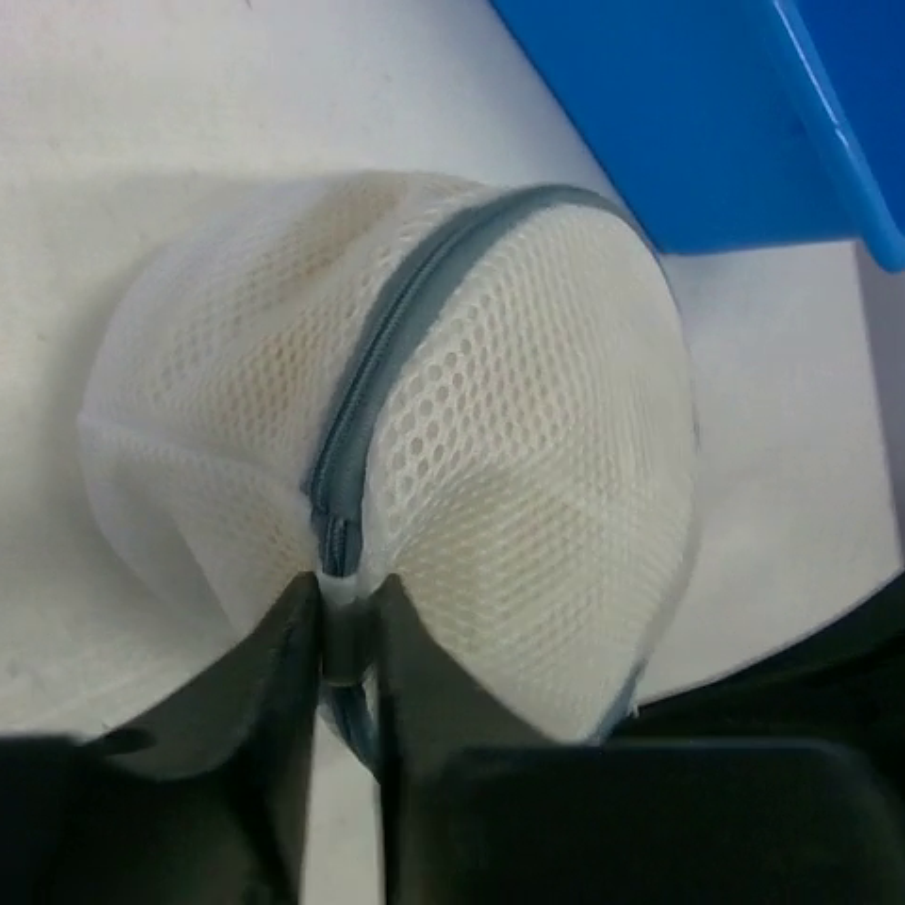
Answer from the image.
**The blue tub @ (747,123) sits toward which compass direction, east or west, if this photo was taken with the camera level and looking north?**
east

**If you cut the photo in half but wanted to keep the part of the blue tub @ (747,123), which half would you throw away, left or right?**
left

